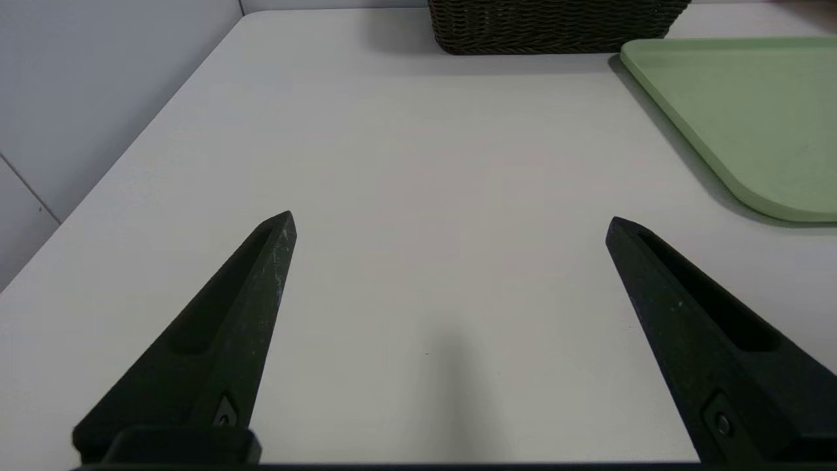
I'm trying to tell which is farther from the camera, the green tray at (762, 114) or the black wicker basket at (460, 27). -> The black wicker basket
